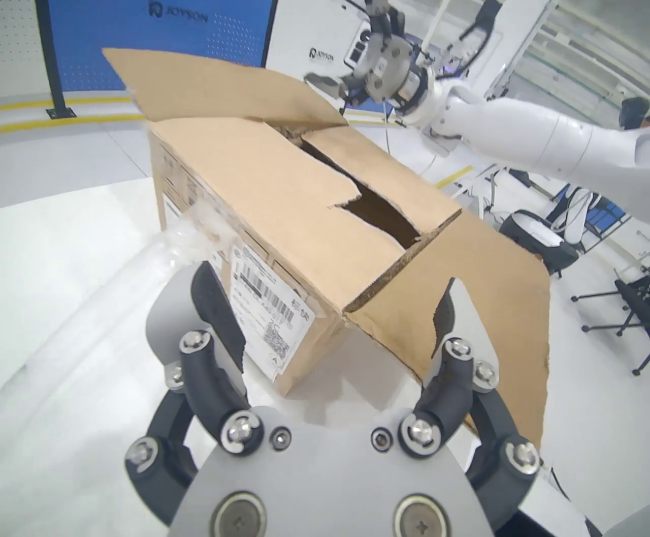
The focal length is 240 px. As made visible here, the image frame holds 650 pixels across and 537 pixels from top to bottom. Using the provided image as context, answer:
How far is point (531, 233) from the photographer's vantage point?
220.3 cm

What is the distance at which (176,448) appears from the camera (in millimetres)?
71

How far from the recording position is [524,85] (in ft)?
18.16

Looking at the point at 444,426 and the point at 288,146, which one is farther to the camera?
the point at 288,146

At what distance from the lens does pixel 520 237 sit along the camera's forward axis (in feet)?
7.41

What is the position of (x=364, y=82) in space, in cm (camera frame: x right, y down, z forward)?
(4.3, -24.0, 30.4)

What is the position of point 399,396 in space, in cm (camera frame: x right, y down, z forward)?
(8.3, 15.7, 29.3)

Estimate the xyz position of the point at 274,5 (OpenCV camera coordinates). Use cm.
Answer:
(-44.6, -205.3, 175.4)

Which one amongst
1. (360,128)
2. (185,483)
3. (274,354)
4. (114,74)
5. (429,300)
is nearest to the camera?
(185,483)

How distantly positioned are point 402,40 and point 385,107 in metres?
4.38

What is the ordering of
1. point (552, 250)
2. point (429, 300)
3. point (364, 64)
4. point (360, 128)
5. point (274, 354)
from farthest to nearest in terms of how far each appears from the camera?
point (360, 128)
point (552, 250)
point (364, 64)
point (274, 354)
point (429, 300)

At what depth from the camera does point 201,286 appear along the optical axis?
9.4 cm

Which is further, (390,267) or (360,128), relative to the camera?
(360,128)

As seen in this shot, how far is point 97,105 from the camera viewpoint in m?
1.45

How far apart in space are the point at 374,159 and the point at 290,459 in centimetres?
36.9

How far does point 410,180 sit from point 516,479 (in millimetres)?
340

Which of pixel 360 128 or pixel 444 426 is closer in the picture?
pixel 444 426

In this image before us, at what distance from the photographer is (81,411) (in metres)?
0.18

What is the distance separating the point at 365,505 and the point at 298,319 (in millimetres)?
126

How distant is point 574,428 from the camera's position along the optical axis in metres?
1.21

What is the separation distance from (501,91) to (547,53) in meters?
1.34

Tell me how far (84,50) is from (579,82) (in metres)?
8.54

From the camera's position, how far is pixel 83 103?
1413 millimetres
